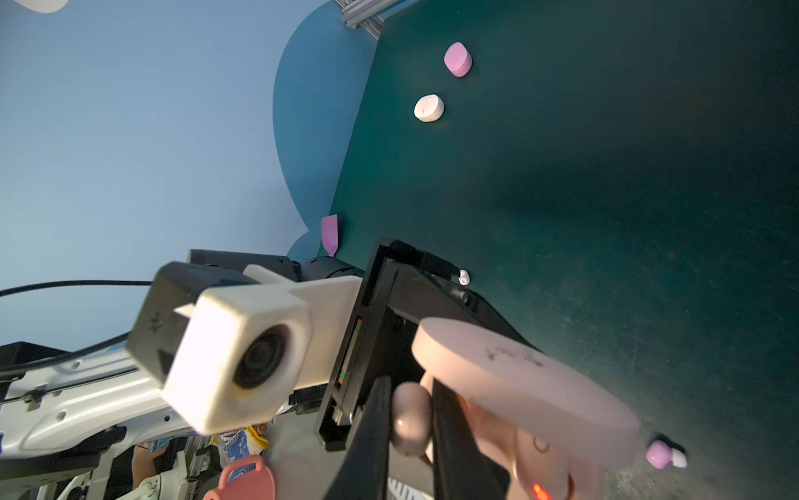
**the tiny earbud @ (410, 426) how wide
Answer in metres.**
0.010 metres

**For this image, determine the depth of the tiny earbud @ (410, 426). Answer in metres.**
0.073 metres

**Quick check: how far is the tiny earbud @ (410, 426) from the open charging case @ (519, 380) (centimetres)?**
3.0 centimetres

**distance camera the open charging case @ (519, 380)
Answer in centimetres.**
6.6 centimetres

